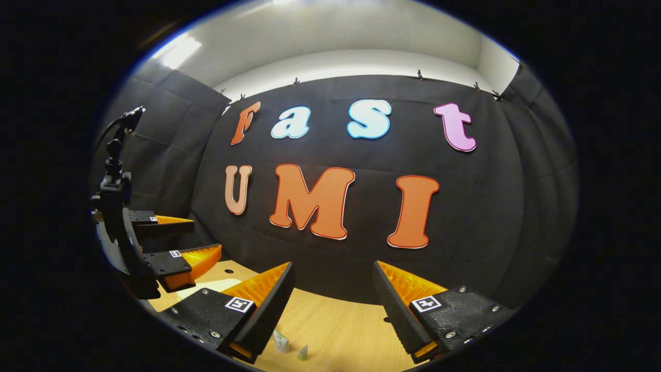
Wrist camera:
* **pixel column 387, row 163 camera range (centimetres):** 55.2
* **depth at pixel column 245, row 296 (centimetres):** 7.7
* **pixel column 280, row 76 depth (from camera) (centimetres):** 96.8
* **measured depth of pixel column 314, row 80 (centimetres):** 77.4
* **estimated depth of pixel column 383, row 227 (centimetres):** 53.0
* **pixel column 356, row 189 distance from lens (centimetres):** 57.4
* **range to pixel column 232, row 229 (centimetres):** 79.1
